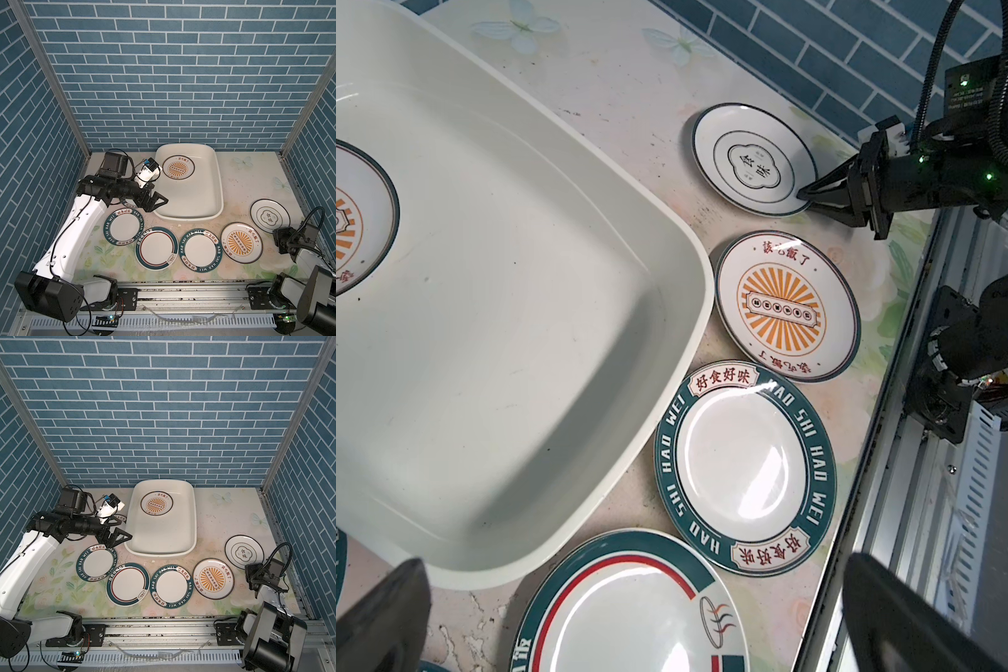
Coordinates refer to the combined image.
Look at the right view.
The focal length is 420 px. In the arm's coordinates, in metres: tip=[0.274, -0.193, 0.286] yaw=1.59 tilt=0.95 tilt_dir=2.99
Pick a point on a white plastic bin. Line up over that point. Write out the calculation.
White plastic bin: pixel (504, 375)
Spot straight below the gripper: (548, 562)
Error right in the picture ≈ -0.051 m
Error up in the picture ≈ 0.137 m
Picture right, in the arm's axes = (cos(yaw), sin(yaw)) = (cos(1.59), sin(1.59)) = (-0.019, 1.000)
Picture up, in the arm's axes = (-sin(yaw), cos(yaw)) = (-1.000, -0.019)
Move = error right × picture right + error up × picture up = -0.051 × (-0.019, 1.000) + 0.137 × (-1.000, -0.019) = (-0.136, -0.054) m
Target = tip + move = (0.274, -0.193) + (-0.136, -0.054) = (0.138, -0.247) m
Length of the move = √((-0.136)² + (-0.054)²) = 0.146 m
Lined up already (within 0.02 m)? 0.146 ≥ 0.02, so no
